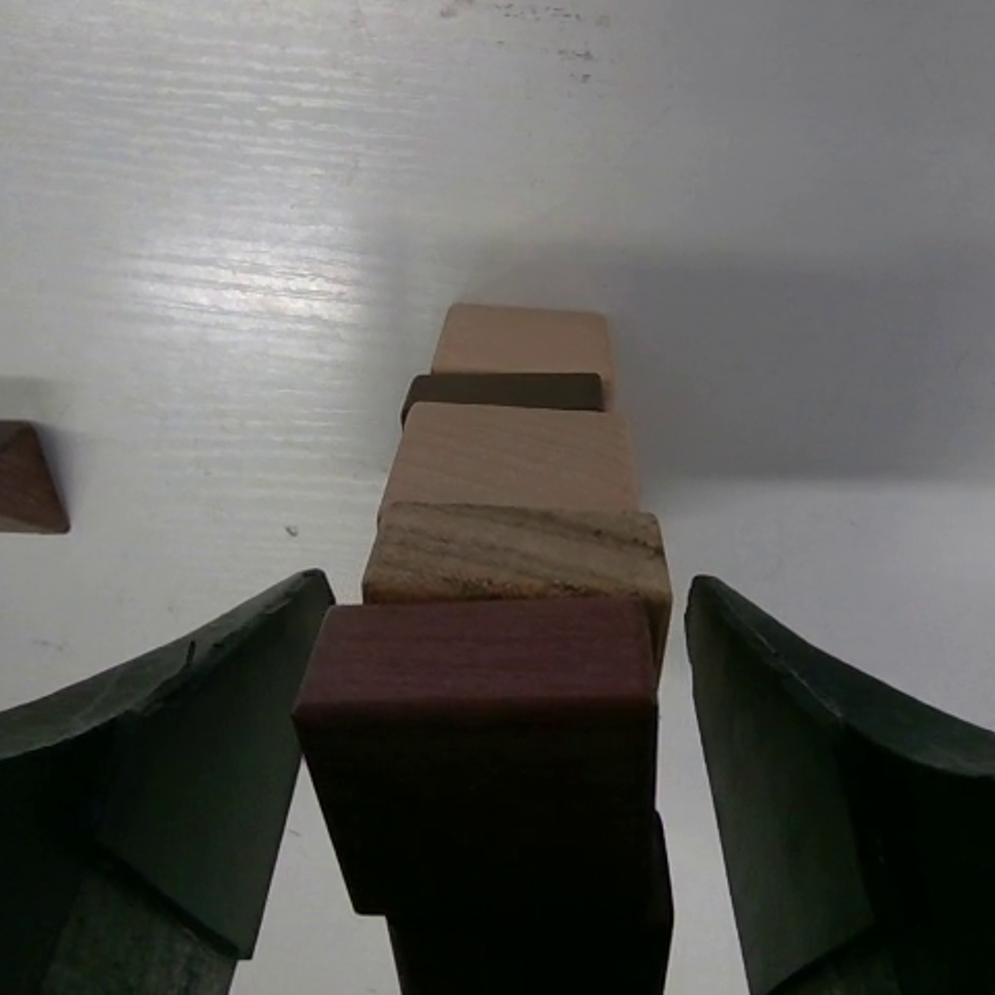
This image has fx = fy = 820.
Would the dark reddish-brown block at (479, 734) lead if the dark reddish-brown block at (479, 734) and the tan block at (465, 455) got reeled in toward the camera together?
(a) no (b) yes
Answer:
b
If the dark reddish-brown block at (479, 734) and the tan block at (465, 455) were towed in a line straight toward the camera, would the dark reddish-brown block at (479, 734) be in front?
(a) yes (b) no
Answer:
a
